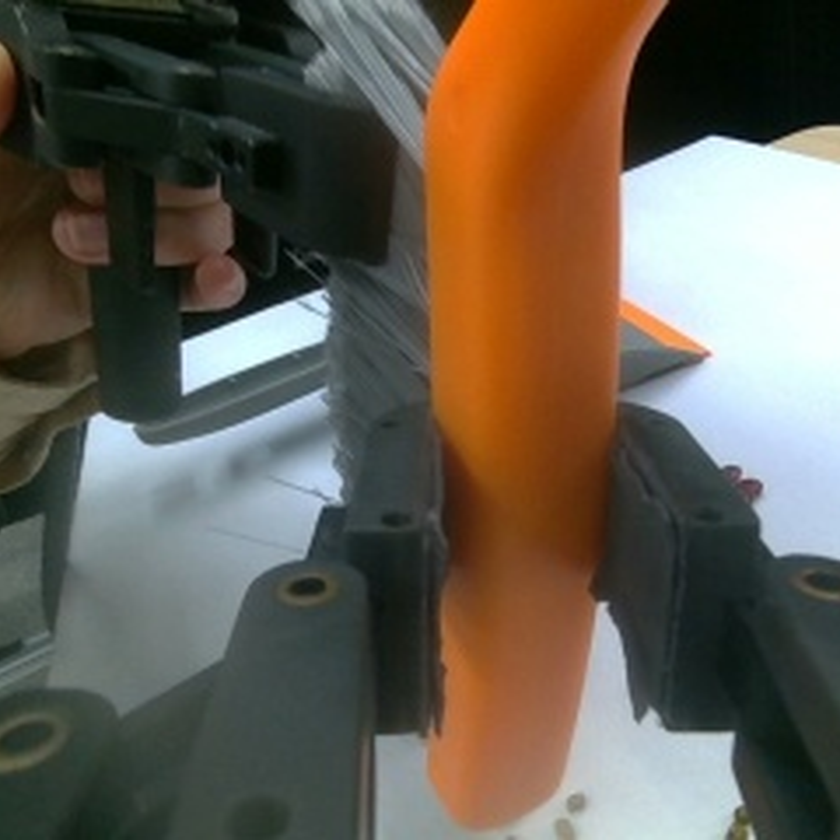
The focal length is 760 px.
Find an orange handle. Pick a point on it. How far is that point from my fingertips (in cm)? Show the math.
Where the fingertips would meet: pixel (509, 476), depth ≈ 11.2 cm
Orange handle: pixel (526, 110), depth ≈ 7.3 cm
Ahead = object depth - fingertip depth = 7.3 - 11.2 = -3.9 cm
Right of the fingertips ≈ -0.1 cm
Down from the fingertips ≈ -3.8 cm
Total distance = √(ahead² + right² + down²) = √((-3.9)² + (-0.1)² + (-3.8)²) = 5.4 cm
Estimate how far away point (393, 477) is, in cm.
8.4
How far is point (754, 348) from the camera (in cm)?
34.1
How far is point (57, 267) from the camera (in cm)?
20.9
